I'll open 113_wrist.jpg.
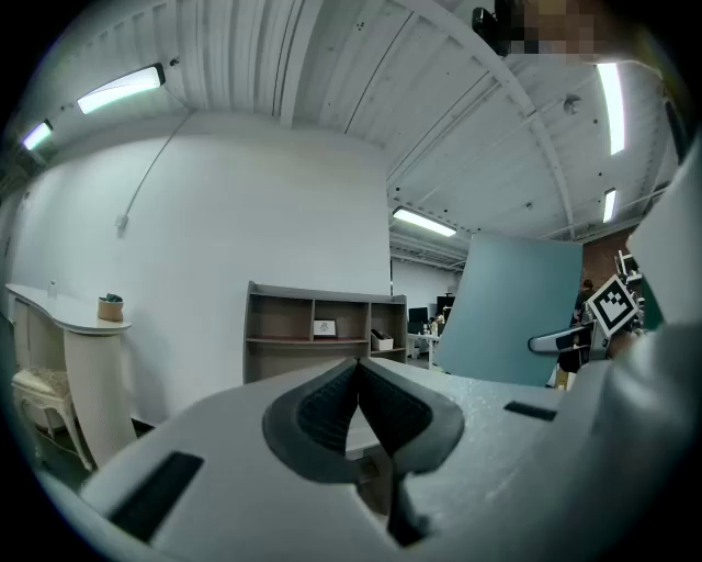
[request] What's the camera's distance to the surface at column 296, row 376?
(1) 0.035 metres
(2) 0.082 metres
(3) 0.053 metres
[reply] 2
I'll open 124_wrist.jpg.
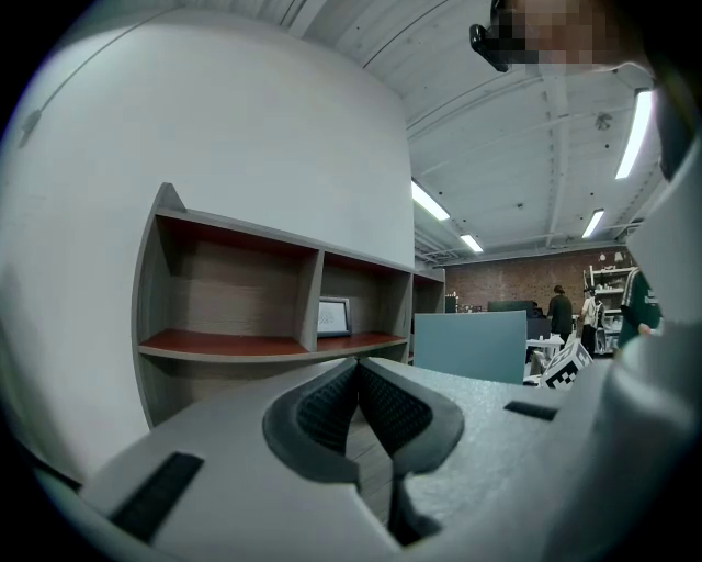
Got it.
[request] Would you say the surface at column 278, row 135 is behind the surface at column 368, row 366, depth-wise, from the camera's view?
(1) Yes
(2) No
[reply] 1
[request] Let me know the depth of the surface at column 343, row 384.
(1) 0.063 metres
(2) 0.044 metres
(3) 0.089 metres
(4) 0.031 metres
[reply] 3
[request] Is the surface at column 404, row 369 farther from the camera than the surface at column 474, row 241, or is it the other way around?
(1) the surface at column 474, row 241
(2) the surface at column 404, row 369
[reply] 1
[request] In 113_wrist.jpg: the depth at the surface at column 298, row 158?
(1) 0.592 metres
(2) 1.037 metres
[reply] 2
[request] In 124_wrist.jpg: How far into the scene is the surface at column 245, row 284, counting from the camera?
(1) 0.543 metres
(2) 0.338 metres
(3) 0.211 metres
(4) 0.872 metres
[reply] 2
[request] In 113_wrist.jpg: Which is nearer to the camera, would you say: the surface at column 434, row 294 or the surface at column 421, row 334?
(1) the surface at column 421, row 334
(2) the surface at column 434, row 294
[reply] 1
